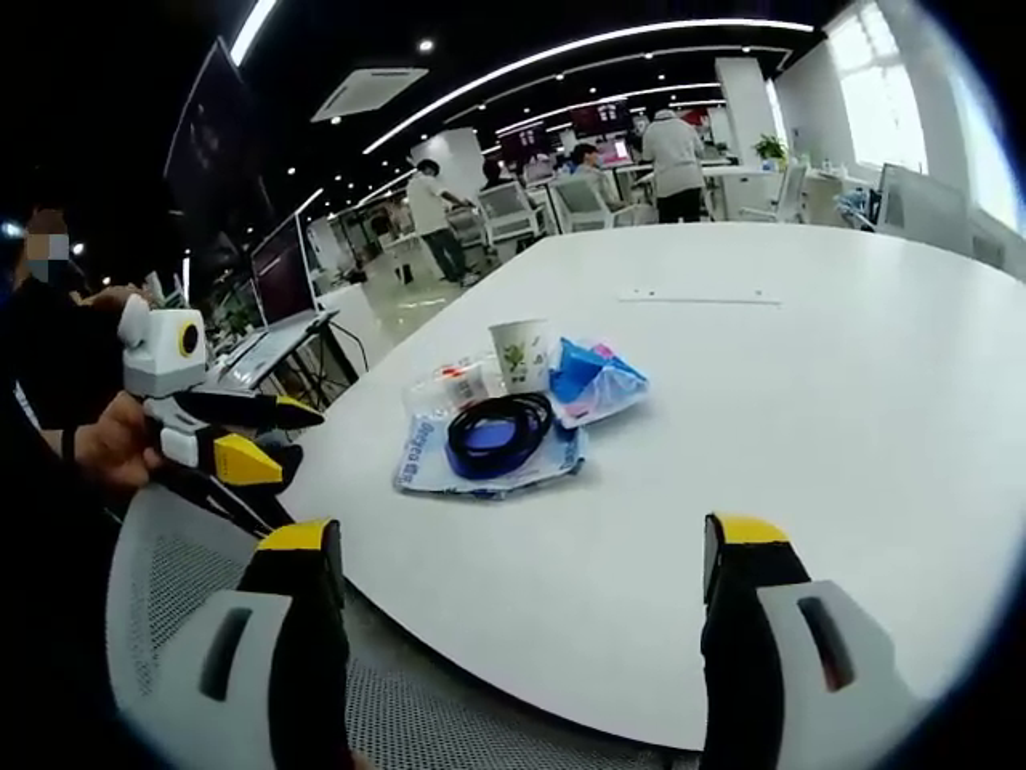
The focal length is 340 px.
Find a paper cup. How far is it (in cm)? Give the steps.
Position in the image: (521, 340)
Endpoints: (518, 323), (528, 391)
Size in the image = √((528 − 518)² + (391 − 323)²) = 69 px
Real size ≈ 7.6 cm
Depth = focal length × real size / size in the image = 340 × 7.6 / 69 = 37.4 cm
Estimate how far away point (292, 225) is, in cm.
55.3
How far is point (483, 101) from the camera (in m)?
4.06
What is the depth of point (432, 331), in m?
0.72
